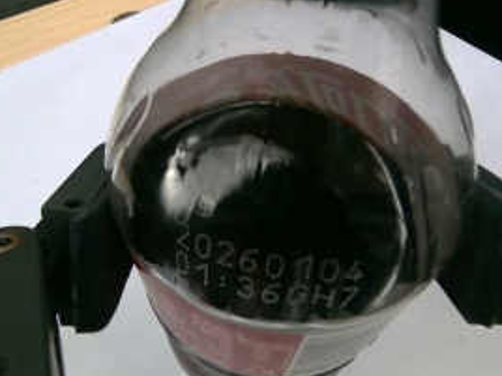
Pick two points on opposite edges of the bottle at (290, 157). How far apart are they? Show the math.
Physical size ≈ 7.2 cm
Opposite edges: (105, 155), (472, 160)
Size in pixels = √((472 - 105)² + (160 - 155)²) = 367 px
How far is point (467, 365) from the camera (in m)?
0.235
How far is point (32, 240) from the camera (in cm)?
7.2
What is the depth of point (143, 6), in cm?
44.8
